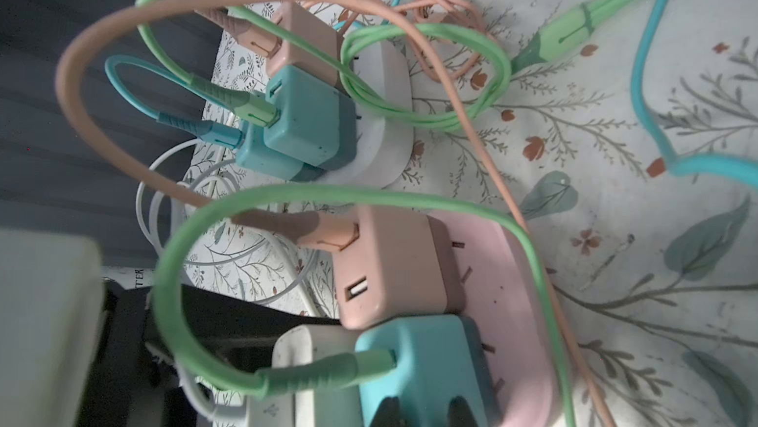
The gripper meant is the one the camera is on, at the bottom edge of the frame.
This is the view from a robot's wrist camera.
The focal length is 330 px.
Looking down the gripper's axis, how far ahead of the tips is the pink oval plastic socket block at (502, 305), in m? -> 0.040 meters
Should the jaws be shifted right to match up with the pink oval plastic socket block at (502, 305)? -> yes
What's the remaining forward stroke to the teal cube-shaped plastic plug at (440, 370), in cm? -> 1.1 centimeters
